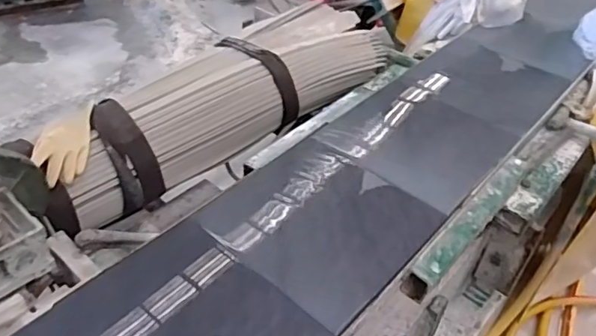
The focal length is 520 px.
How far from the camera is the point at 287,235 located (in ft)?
2.75

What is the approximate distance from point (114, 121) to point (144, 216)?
9.53 inches

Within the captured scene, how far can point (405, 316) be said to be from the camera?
0.92 metres

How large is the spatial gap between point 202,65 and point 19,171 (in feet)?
1.85

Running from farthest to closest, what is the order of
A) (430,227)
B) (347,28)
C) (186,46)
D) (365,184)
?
(186,46), (347,28), (365,184), (430,227)

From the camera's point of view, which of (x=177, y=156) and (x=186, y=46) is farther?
(x=186, y=46)

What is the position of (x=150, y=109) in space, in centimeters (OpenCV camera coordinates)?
(-32.7, -13.0, 114.5)

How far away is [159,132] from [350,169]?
429 mm

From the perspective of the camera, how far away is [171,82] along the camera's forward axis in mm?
1221

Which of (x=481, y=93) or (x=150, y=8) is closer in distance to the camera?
(x=481, y=93)

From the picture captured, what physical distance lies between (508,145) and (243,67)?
2.007 ft

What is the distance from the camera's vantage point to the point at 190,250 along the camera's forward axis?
78.5cm

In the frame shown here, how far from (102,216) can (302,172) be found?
1.409 ft

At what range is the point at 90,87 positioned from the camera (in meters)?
2.23

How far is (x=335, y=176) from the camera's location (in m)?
0.95

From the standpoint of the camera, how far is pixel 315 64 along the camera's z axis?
126.8 centimetres

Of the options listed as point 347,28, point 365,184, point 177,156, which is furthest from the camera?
point 347,28

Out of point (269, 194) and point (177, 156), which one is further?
point (177, 156)

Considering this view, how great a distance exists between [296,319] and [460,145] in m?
0.53

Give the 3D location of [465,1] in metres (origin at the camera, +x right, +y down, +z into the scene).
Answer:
(0.460, -0.457, 1.436)

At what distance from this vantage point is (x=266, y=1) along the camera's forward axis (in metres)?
2.61

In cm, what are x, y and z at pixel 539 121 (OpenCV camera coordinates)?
(53.0, -10.3, 115.1)

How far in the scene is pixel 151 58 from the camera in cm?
250.5
